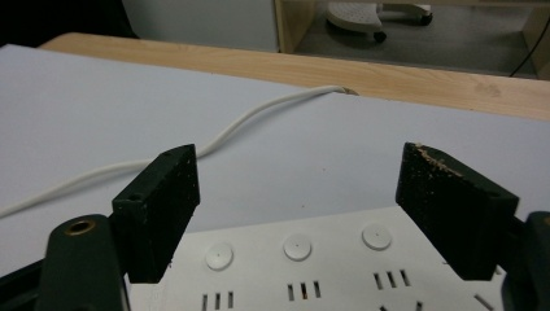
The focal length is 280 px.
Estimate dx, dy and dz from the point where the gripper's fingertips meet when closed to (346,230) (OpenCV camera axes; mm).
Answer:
(31, 34, 42)

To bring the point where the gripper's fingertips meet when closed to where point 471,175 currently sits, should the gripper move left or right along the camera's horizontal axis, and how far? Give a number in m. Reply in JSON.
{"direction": "right", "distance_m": 0.045}

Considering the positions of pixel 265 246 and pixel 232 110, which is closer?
pixel 265 246

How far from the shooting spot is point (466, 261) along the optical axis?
0.074 metres

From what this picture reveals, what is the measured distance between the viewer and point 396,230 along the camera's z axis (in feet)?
0.494

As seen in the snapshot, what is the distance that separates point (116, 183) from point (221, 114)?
0.116 metres

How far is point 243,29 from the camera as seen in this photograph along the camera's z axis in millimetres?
1387

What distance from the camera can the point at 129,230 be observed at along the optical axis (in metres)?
0.068

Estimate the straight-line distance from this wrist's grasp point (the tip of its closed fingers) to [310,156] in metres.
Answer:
0.127

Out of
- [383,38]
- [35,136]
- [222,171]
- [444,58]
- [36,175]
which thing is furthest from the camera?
[383,38]

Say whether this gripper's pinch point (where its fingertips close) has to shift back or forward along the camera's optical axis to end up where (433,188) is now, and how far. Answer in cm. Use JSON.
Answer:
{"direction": "back", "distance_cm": 2.7}

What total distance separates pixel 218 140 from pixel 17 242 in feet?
0.550

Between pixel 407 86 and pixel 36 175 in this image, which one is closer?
pixel 36 175

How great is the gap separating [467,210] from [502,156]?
0.625 ft

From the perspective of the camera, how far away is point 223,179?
0.753 ft

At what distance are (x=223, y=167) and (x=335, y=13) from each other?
175.5 centimetres

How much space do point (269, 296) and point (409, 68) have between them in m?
0.318

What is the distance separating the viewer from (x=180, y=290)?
140 mm

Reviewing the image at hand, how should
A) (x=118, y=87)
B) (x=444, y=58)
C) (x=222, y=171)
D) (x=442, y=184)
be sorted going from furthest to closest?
(x=444, y=58)
(x=118, y=87)
(x=222, y=171)
(x=442, y=184)

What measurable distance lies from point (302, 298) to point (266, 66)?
0.312m

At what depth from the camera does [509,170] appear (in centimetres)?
20.6

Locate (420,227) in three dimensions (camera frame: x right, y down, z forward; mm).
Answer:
(48, 24, 92)

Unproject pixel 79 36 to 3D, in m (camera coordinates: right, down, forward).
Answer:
(-0.390, -0.238, 0.561)

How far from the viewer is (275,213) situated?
202mm

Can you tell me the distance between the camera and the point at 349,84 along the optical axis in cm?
33.2

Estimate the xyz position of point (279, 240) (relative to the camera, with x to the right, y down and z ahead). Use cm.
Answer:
(0.3, 4.7, 15.4)

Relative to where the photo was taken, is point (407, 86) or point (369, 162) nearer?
point (369, 162)
